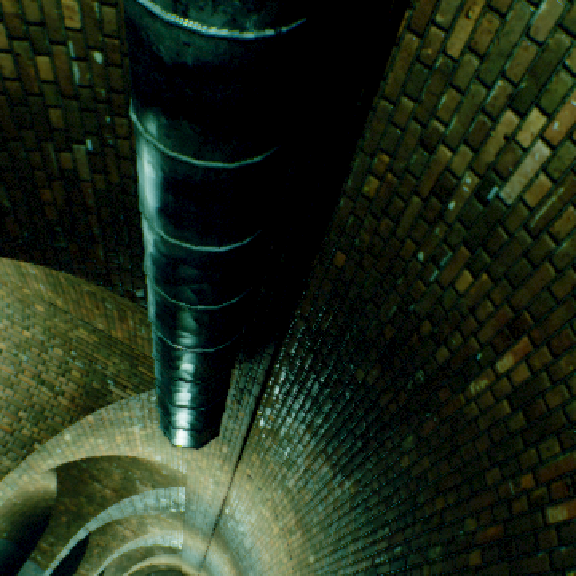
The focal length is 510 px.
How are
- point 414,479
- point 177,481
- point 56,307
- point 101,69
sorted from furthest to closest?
point 177,481 → point 56,307 → point 414,479 → point 101,69

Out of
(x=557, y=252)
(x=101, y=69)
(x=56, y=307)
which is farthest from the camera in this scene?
(x=56, y=307)

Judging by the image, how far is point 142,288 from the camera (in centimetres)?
467

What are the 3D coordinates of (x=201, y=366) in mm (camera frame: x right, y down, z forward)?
(-592, 557, 3476)

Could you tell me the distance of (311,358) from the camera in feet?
14.3

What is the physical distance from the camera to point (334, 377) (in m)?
4.21

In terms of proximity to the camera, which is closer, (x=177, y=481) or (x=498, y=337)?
(x=498, y=337)

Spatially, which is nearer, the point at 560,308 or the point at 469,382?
the point at 560,308

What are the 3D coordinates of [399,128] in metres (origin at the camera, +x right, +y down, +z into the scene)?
(0.55, -0.75, 2.64)

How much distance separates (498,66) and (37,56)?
7.69ft

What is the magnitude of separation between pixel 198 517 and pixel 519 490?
10370mm

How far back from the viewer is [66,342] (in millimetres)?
6569

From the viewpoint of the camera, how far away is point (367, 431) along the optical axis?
4.00m

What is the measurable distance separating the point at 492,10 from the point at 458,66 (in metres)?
0.23

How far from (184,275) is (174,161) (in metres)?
0.70

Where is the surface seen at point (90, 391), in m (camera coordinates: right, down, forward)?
(-2.63, 1.42, 6.70)

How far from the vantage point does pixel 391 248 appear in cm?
305

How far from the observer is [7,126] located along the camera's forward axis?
327 cm

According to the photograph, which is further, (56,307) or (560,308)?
(56,307)

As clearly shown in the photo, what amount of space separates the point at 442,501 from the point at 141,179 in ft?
8.24

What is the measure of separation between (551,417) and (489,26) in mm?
1611

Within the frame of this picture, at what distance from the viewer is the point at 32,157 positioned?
347 centimetres

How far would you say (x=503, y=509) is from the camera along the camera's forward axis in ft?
7.97
